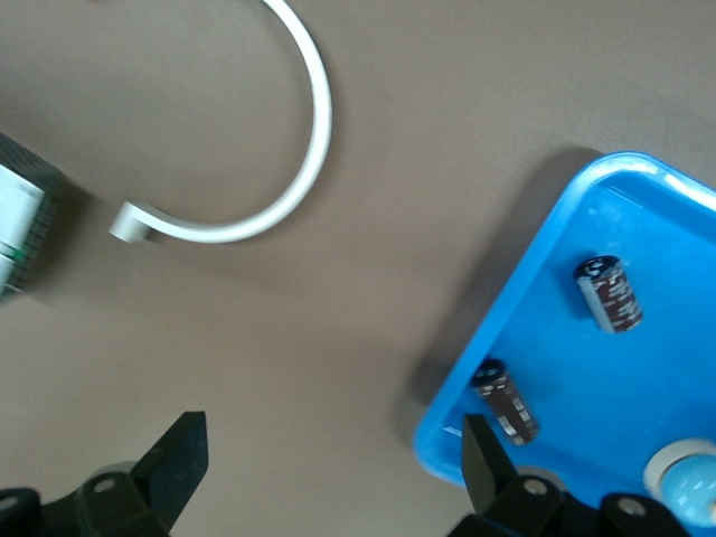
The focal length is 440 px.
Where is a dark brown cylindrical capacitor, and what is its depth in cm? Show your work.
Location: (493, 383)
Endpoints: (492, 410), (518, 393)
Size in pixels = sqrt((518 - 492)**2 + (410 - 393)**2) = 31 px
Actual size ~ 2.3 cm
Distance = focal length * actual size / size in pixels = 440 * 2.3 / 31 = 32.6 cm
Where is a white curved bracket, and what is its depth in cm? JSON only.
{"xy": [132, 223], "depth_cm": 27.8}
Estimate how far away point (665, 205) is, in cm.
28.2
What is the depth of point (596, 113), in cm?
27.8
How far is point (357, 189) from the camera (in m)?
0.294
